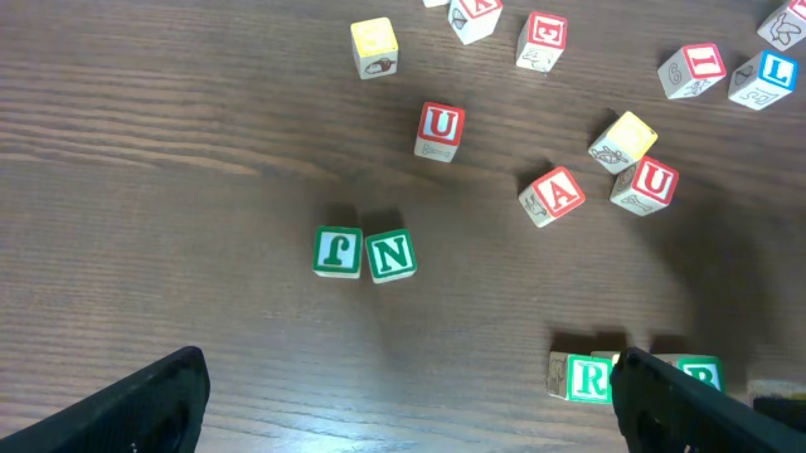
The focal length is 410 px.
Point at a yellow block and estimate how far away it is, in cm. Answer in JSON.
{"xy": [373, 33], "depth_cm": 30.6}
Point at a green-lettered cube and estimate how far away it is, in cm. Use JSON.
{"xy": [336, 249], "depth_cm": 26.7}
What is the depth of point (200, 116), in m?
0.314
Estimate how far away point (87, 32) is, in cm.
32.4
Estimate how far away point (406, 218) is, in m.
0.307
